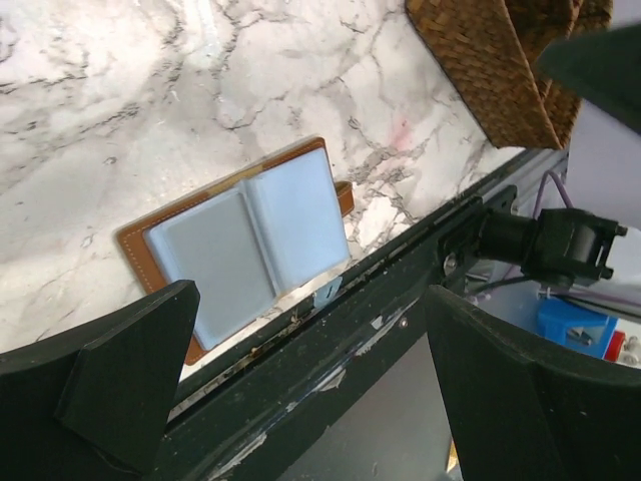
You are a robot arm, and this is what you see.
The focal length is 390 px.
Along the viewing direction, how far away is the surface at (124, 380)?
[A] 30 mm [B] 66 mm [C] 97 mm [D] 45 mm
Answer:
[C] 97 mm
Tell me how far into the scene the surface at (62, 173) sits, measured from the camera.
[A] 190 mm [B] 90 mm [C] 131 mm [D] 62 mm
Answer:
[A] 190 mm
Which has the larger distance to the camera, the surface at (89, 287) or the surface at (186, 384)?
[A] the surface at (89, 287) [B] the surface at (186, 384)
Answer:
[B] the surface at (186, 384)
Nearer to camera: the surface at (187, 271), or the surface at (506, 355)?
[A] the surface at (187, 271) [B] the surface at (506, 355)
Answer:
[B] the surface at (506, 355)
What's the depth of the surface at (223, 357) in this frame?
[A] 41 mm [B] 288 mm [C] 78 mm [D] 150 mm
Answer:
[B] 288 mm
